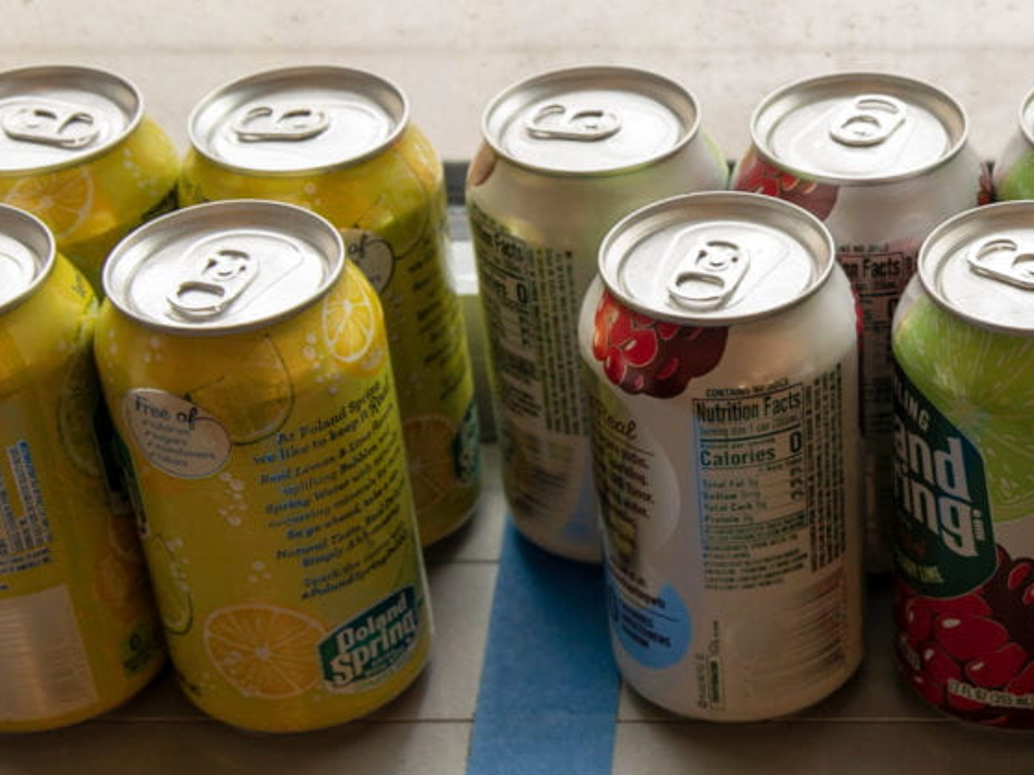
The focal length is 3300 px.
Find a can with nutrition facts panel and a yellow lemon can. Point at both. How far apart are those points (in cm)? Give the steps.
Can with nutrition facts panel: at (729, 457), depth ≈ 74.6 cm
Yellow lemon can: at (264, 464), depth ≈ 74.1 cm
Gap across the image ≈ 10.4 cm
Depth gap = 74.6 − 74.1 = 0.5 cm
Total distance = √(gap across the image² + depth gap²) = √(10.4² + 0.5²) = 10.4 cm
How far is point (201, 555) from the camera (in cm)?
75.9
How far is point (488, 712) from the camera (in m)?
0.821
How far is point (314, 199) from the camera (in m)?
0.790
